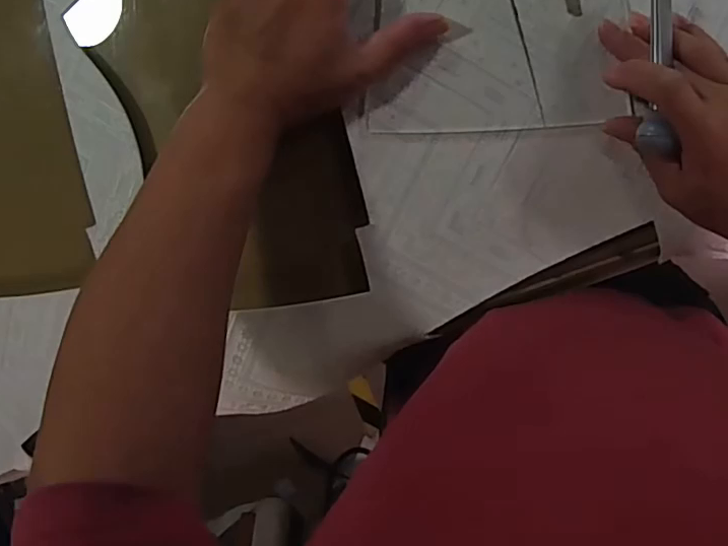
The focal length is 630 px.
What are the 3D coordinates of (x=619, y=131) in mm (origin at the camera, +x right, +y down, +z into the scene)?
(152, -87, 347)

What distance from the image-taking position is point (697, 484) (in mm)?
205

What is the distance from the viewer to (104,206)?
0.41 meters

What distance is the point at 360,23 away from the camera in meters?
0.36

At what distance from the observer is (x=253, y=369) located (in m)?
0.42

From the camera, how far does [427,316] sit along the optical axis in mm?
392

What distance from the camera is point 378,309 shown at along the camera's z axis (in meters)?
0.40

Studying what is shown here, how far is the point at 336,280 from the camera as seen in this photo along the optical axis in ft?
1.31

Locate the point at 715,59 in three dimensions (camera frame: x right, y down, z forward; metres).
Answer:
(0.195, -0.126, 0.300)

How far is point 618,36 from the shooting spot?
323mm

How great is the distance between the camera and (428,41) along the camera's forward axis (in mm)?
348

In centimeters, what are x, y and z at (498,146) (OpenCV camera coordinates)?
(8.0, -7.7, 36.6)
